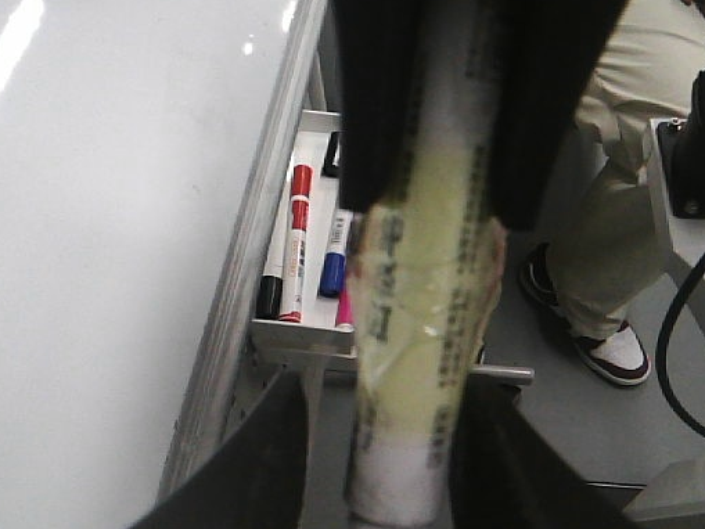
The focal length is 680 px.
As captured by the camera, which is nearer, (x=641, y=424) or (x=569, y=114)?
(x=569, y=114)

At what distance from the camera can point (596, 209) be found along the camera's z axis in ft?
3.16

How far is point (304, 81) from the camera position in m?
0.35

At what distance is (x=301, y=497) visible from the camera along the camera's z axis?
107 mm

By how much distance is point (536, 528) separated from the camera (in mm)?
72

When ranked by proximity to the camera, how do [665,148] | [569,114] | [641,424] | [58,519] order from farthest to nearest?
[641,424], [665,148], [58,519], [569,114]

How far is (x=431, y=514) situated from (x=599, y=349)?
1.16m

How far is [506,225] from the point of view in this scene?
0.09 m

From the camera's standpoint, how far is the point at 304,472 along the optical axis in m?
0.11

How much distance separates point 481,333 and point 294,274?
40.4cm

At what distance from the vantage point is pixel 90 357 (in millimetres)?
236

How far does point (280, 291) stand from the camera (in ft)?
1.60

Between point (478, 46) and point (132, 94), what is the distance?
230 mm

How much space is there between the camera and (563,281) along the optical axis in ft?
3.71

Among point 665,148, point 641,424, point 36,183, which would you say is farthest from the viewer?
point 641,424

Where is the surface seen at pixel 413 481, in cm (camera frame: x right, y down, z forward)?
(0.9, 3.0, 9.7)

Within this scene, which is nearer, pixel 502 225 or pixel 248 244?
pixel 502 225

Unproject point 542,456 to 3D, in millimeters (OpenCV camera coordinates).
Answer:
(24, 24, 87)

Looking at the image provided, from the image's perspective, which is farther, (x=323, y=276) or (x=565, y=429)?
(x=565, y=429)

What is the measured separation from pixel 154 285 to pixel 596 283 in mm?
896

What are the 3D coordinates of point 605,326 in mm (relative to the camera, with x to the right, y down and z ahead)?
(411, 100, 1101)

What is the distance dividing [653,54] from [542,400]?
2.017ft

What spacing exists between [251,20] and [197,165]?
0.10 metres
